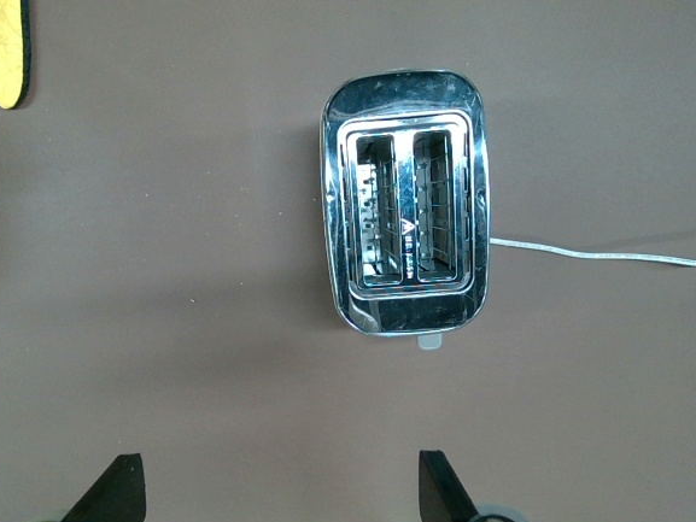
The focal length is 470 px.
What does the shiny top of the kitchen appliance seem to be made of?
Polished metal, perhaps chrome
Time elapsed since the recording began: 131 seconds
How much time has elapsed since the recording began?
131 seconds
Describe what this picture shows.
A shiny two-slot toaster with a pale cord sits on a plain grey-brown surface, with dark gripper fingers at the bottom edge and part of a yellow item with a dark edge in the top left corner.
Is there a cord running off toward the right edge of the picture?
Yes, a pale cord runs to the right edge.
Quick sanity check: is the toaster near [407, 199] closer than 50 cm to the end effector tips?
Yep.
